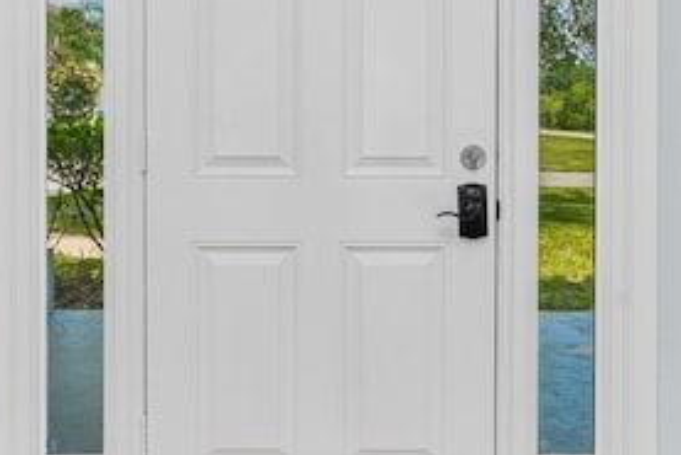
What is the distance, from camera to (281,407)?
3.02 metres

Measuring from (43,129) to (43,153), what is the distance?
0.21 ft

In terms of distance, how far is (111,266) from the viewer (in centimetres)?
298

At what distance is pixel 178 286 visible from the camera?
299 centimetres

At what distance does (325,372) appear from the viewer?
9.88ft

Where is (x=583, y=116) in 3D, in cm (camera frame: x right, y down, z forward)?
(62, -28, 298)

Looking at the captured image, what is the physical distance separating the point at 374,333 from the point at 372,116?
551mm

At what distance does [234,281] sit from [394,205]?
45 cm

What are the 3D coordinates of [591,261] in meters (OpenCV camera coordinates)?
(0.64, 0.09, 3.01)

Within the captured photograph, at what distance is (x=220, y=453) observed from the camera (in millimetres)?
3037

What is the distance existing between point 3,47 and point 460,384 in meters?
1.43

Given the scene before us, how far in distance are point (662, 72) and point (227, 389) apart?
1362mm

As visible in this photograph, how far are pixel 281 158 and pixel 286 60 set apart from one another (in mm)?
251

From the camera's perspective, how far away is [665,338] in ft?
9.82

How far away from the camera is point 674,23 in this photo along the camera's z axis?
2.91 m

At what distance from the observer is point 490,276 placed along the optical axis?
3002 mm

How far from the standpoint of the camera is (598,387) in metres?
3.03

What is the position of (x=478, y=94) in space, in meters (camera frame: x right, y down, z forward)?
(0.35, -0.34, 2.95)
